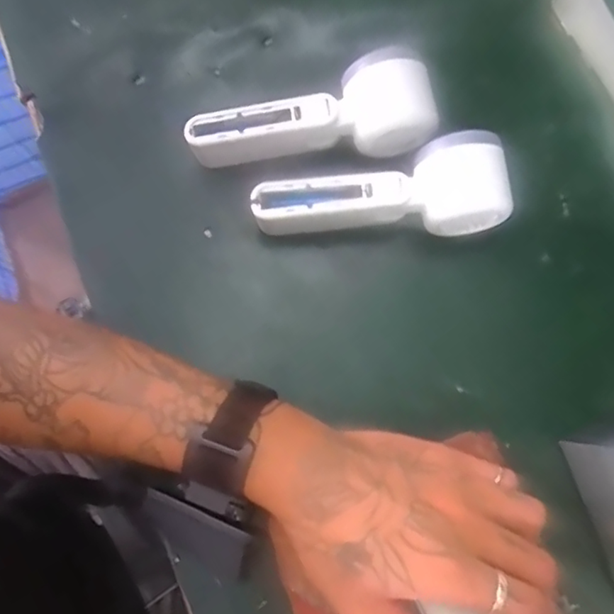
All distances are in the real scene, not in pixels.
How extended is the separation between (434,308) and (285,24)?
24.0 cm

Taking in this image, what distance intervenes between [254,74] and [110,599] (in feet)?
1.452

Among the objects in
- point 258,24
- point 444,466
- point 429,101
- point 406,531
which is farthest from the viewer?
point 258,24

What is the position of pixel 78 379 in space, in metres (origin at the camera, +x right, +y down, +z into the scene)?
(-0.124, 0.039, 0.299)

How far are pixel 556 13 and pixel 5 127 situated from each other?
79.8 centimetres

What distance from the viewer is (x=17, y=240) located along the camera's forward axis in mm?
1067

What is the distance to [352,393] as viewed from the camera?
1.256 feet

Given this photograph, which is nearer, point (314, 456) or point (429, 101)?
point (314, 456)

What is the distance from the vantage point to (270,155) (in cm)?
39.5

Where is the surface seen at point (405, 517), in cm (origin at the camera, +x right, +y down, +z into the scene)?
(4.7, 10.2, 26.7)

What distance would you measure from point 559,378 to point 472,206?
13.3cm

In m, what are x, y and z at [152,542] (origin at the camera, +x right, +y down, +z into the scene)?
(-0.133, 0.202, 0.473)

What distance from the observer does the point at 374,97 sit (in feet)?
1.179

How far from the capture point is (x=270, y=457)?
287 millimetres

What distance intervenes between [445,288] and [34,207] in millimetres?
907

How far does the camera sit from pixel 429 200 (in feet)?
1.164

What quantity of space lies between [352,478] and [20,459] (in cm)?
34.9

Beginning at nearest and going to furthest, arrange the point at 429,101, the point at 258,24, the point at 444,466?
the point at 444,466, the point at 429,101, the point at 258,24

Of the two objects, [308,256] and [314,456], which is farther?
[308,256]

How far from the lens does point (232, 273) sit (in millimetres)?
405

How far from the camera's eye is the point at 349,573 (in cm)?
26.6

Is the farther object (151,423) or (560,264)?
(560,264)

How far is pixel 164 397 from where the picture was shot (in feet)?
0.984
